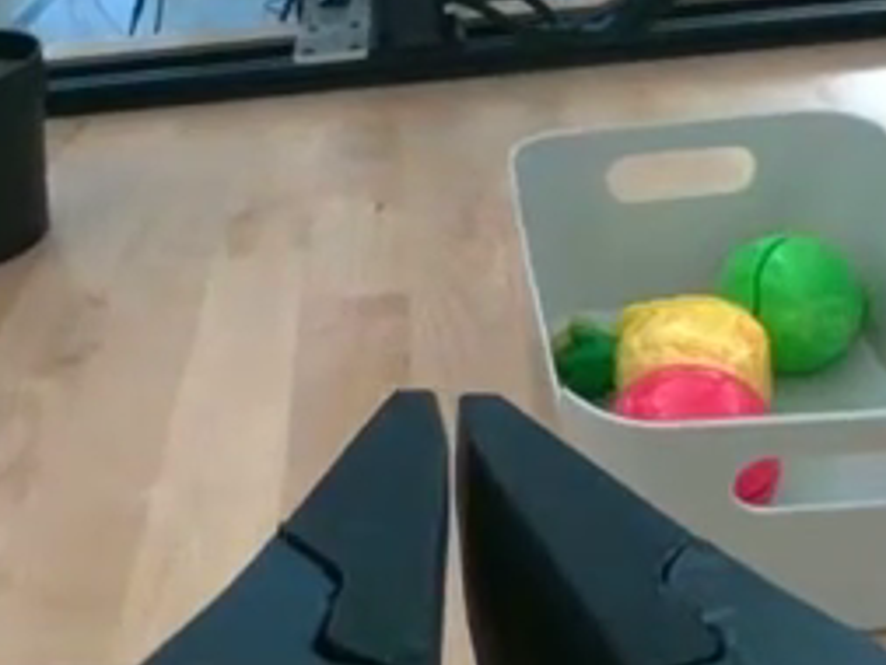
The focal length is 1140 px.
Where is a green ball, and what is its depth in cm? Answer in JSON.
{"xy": [789, 278], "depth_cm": 39.9}
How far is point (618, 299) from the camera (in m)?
0.47
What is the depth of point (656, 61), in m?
0.75
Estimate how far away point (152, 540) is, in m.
0.38
